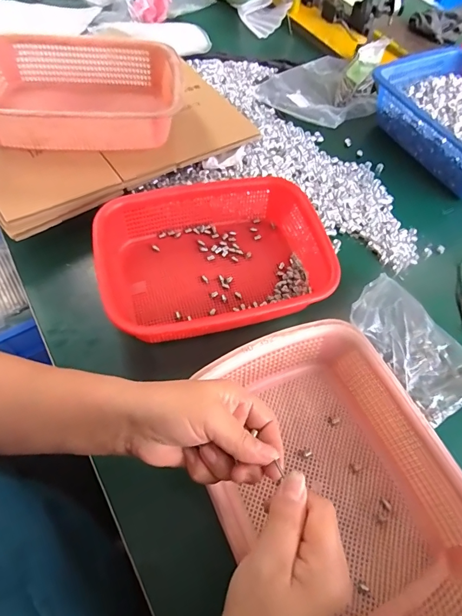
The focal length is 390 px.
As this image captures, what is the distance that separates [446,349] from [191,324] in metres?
0.343

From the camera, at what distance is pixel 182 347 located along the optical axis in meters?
0.506

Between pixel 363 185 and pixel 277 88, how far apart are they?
0.281 m

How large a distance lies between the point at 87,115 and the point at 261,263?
0.996 ft

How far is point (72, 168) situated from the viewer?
0.560m

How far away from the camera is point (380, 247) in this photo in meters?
0.600

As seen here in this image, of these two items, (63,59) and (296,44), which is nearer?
(63,59)

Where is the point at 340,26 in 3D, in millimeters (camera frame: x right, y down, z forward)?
(263, -677, 930)

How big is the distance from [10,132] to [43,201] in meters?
0.102

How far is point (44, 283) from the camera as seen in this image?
533 mm

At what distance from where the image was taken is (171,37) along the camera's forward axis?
31.21 inches

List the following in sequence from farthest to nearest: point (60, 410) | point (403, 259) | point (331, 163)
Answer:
point (331, 163)
point (403, 259)
point (60, 410)

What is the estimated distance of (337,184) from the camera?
0.653 m

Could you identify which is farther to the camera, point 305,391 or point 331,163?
point 331,163

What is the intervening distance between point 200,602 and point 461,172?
703 millimetres

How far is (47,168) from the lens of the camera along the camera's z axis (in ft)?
1.828

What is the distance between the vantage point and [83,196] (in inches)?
21.24

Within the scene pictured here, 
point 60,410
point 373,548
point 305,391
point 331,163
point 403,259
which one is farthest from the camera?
point 331,163

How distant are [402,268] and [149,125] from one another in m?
0.426

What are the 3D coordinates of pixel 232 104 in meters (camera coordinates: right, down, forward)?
(0.004, -0.392, 0.744)

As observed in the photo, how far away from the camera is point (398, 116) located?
0.709 m

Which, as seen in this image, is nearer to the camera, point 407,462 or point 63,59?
point 407,462

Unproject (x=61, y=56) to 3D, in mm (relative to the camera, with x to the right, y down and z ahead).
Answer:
(-274, -406, 624)
